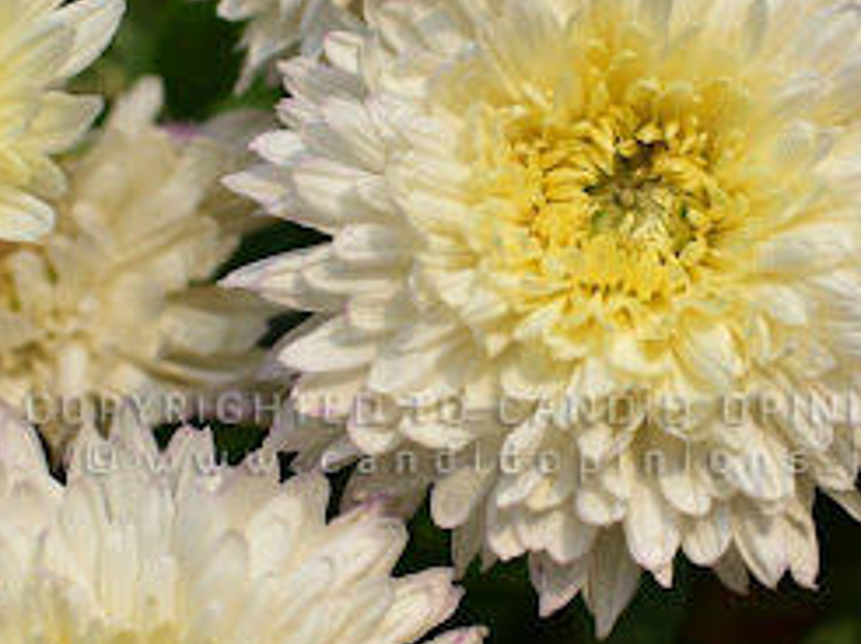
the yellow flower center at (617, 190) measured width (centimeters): 3
